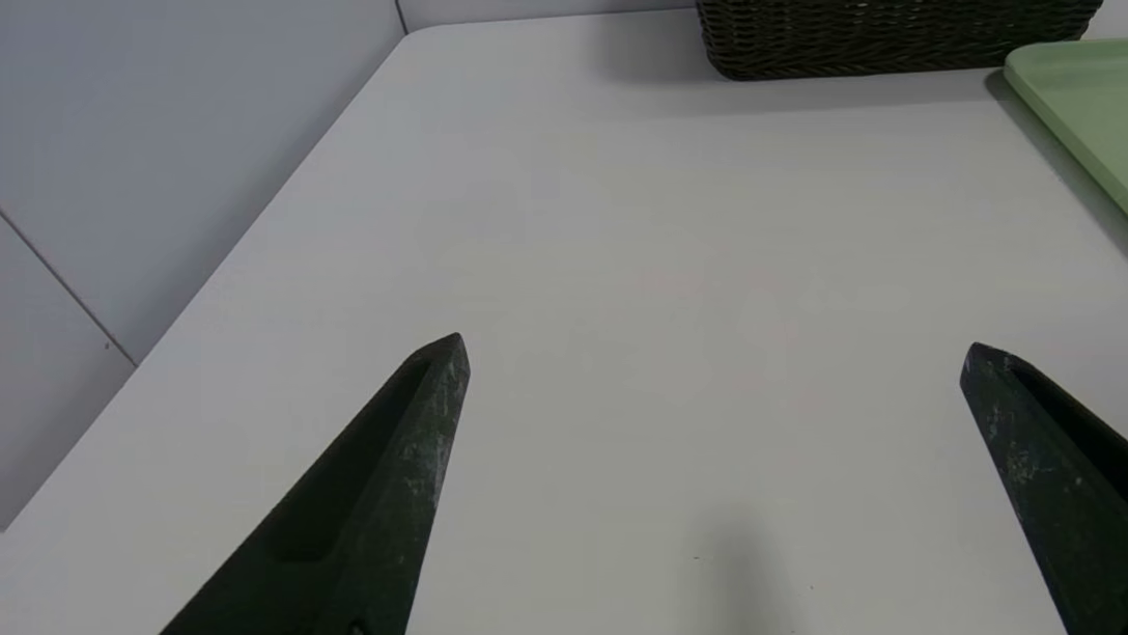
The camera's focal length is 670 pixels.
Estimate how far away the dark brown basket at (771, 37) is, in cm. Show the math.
True span ≈ 22.6 cm
Edge pixels: (704, 39), (1064, 39)
Span in the image = 1064 − 704 = 360 px
Depth = focal length × true span ÷ span in the image = 670 × 22.6 ÷ 360 = 42.1 cm
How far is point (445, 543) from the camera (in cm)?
20.4
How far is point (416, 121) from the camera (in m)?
0.428
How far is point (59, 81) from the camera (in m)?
0.257
